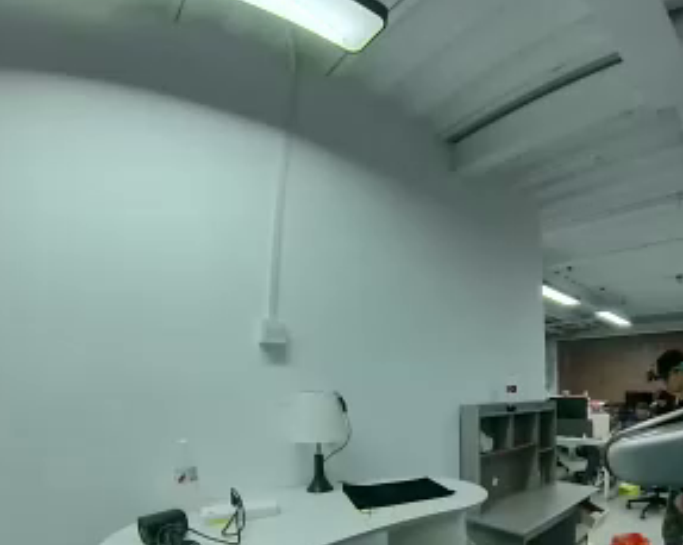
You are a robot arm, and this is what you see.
(1) ok so the distant hair dryer located at x=163, y=529 and point x=629, y=170, which one is further away from the camera in this shot
Solution: Point x=629, y=170
(2) How far back from the lens is point x=358, y=377 in meters?
Solution: 1.47 metres
(3) Please tell me whether point x=429, y=298 or point x=236, y=405 is farther from the camera.
Solution: Point x=429, y=298
(4) Quick one: depth of point x=517, y=500 in meters?
Solution: 1.56 metres
(5) The distant hair dryer located at x=163, y=529 and point x=629, y=170: distance in meters?
Solution: 2.92 metres
(6) Depth reading at point x=386, y=303 in meters?
Solution: 1.64 metres
(7) Say the depth of point x=410, y=322. Give it in meters.
Solution: 1.68 metres
